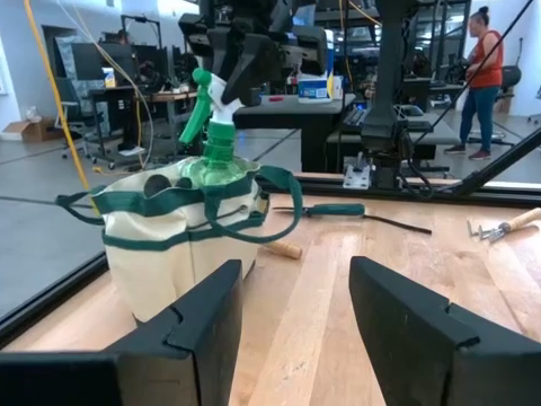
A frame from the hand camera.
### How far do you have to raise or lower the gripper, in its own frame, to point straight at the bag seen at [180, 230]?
7.5 centimetres down

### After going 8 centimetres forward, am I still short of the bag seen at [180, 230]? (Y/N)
Y

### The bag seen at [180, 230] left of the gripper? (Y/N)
Y

